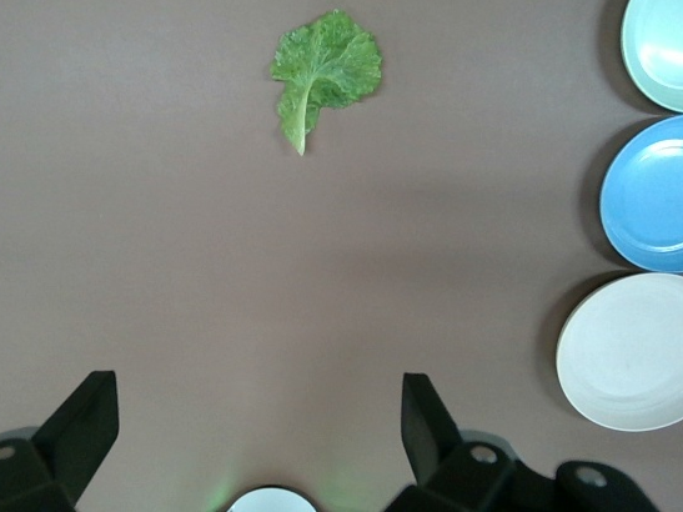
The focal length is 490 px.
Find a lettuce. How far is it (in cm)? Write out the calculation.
Pixel: (326, 65)
Edge pixels: (278, 107), (365, 31)
Span in the image = sqrt((365 - 278)**2 + (107 - 31)**2) = 116 px
Real span ~ 13.7 cm
Depth = focal length * real span / span in the image = 490 * 13.7 / 116 = 57.9 cm
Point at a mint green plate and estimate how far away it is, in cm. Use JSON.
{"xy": [661, 31], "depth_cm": 56.5}
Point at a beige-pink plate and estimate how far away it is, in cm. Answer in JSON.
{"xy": [626, 352], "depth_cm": 64.9}
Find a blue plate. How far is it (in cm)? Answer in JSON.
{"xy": [651, 194], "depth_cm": 60.5}
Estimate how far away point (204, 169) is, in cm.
62.4
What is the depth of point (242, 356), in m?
0.675
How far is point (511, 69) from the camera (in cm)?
59.0
